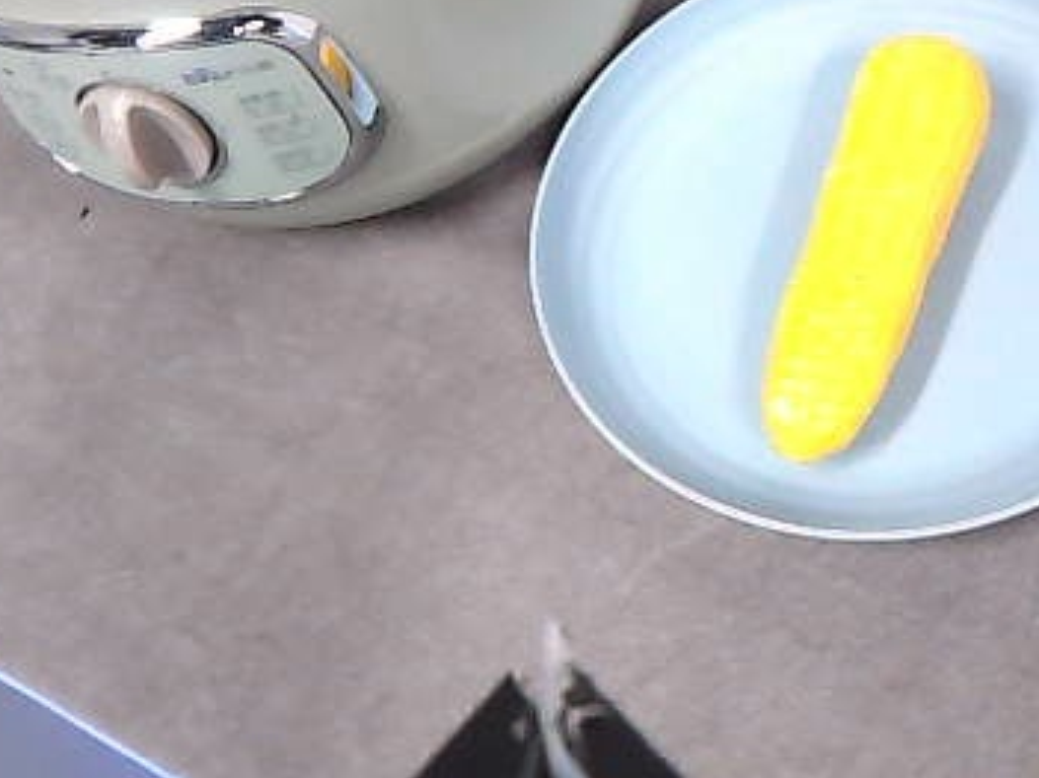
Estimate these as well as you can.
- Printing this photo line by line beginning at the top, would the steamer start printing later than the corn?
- no
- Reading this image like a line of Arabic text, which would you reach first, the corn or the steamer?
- the corn
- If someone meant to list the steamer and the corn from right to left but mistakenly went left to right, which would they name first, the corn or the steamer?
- the steamer
